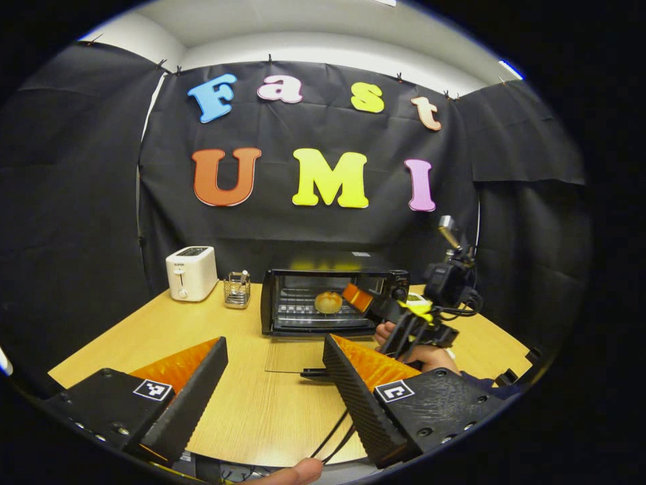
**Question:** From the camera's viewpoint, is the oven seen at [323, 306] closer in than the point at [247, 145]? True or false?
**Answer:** true

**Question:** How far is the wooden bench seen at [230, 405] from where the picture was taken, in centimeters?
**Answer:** approx. 21.0 centimeters

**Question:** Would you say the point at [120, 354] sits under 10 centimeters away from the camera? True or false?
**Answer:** false

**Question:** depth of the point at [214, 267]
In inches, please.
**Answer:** approx. 25.9 inches

